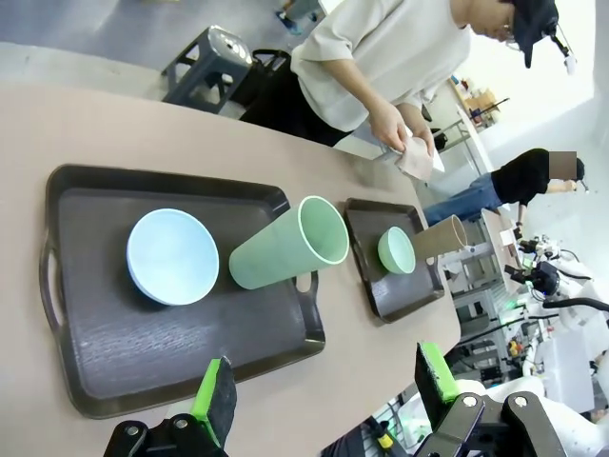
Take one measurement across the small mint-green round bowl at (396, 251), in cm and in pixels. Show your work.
Physical size ≈ 11.4 cm
Edges: (390, 227), (401, 273)
Size in the image = √((401 - 390)² + (273 - 227)²) = 47 px
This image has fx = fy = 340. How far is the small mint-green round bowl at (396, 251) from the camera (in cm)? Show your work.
Depth = focal length · physical size / size in the image = 340 · 11.4 / 47 = 82.5 cm
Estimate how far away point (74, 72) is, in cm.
124.7
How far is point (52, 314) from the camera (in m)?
0.296
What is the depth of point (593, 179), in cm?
286.4
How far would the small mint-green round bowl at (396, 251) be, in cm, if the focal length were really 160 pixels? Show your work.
Depth = focal length · physical size / size in the image = 160 · 11.4 / 47 = 38.8 cm
